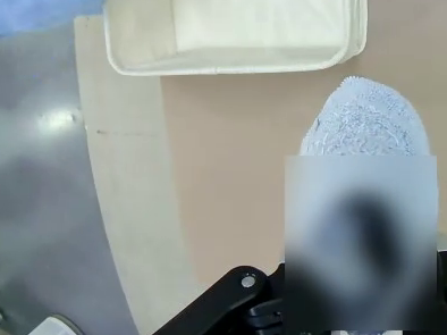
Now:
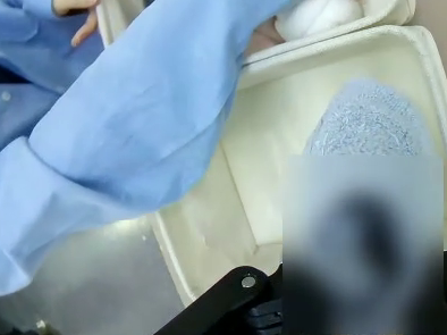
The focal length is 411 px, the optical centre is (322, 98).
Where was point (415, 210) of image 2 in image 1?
on the gripper
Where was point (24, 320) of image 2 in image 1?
out of view
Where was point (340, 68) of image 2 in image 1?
out of view
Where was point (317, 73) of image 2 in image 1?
out of view
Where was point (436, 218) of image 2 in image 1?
on the gripper
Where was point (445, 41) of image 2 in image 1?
out of view
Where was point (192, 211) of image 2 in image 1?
out of view
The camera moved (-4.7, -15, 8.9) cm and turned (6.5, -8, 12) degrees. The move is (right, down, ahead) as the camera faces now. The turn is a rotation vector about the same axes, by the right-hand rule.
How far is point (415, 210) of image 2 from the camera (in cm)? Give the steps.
Same point in image 1: it moves with the camera, so can't triangulate
Depth ~ 10.2 cm
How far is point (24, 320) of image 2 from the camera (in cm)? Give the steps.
Same point in image 1: out of view, so can't triangulate
Depth ~ 253.6 cm
